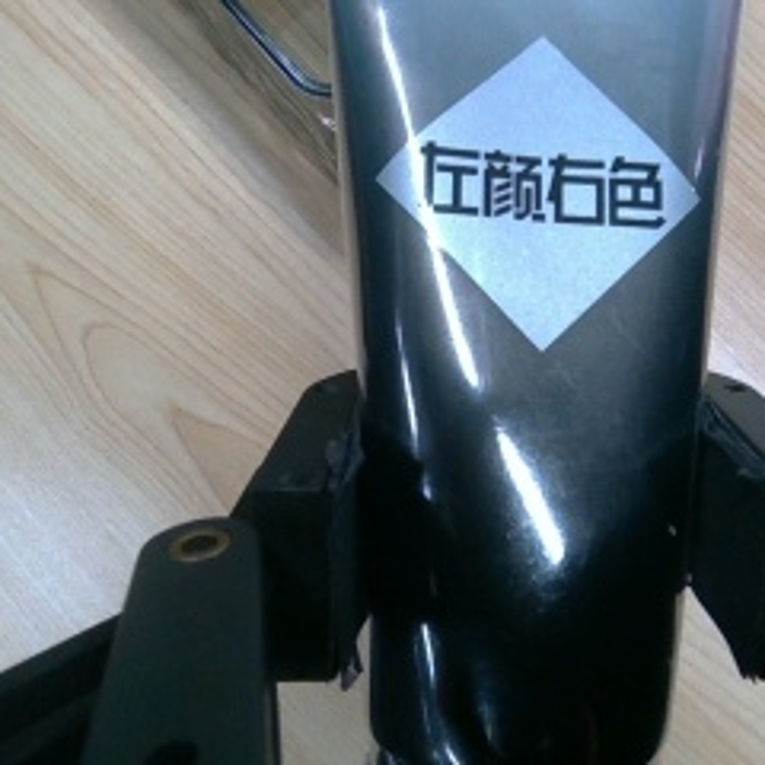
Was the camera aimed too far right to have the glossy dark tube centred?
=> No
Of the right or left border of the picture, which does the glossy dark tube sit away from?
=> Left
